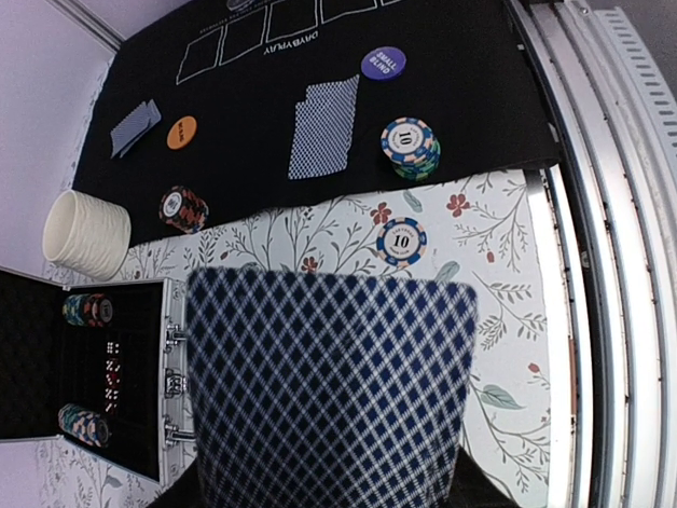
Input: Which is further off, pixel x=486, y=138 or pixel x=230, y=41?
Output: Pixel x=230, y=41 is farther.
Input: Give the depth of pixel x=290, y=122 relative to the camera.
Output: Pixel x=290, y=122 sits about 14.0 inches away.
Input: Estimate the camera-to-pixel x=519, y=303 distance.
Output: Estimated at 9.5 inches.
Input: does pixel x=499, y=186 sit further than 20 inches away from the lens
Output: nope
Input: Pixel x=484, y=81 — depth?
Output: It's 11.2 inches away.
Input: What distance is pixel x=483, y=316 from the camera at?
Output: About 9.8 inches from the camera.
